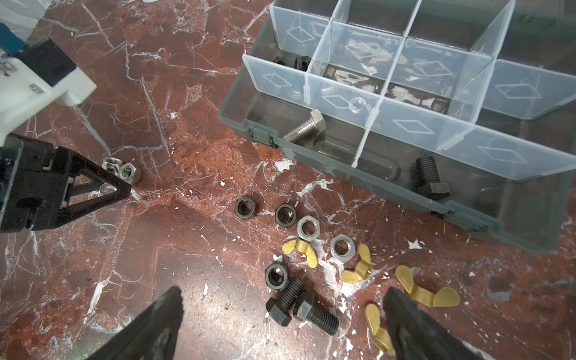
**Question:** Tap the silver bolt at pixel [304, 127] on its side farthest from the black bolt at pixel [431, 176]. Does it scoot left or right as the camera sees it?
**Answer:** right

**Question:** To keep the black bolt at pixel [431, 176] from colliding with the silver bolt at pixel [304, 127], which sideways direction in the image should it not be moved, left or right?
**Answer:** left

